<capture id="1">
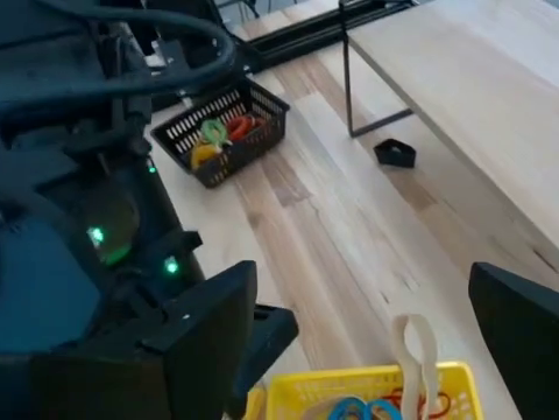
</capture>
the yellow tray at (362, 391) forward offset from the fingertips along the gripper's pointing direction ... 138 millimeters
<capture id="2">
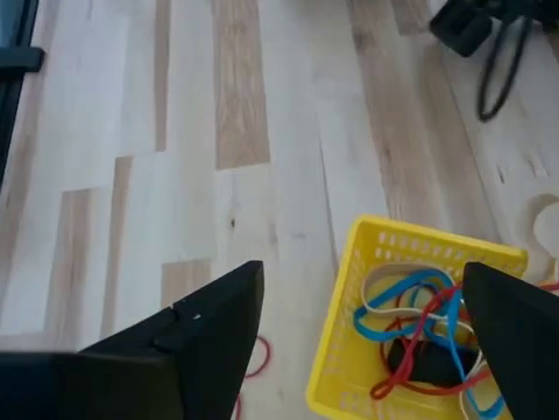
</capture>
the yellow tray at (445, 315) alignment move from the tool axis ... right by 63 millimeters / down by 90 millimeters
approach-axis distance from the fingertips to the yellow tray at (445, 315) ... 105 millimeters
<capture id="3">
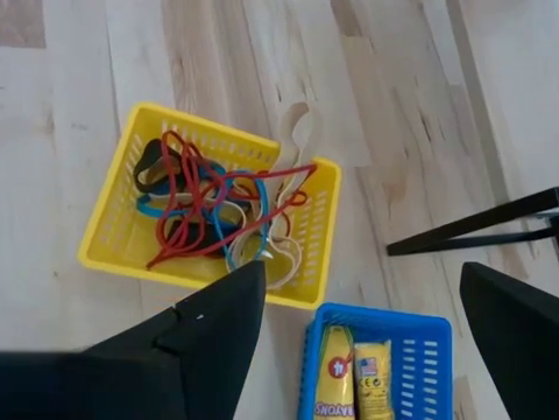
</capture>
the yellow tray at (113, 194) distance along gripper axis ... 130 millimeters
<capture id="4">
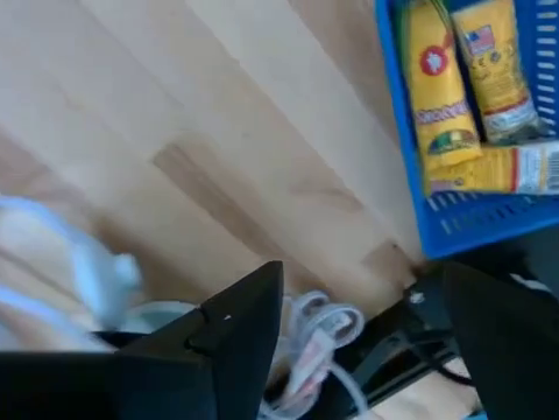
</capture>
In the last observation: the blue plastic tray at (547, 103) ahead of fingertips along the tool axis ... 145 millimeters
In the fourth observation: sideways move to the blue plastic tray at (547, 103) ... right by 125 millimeters
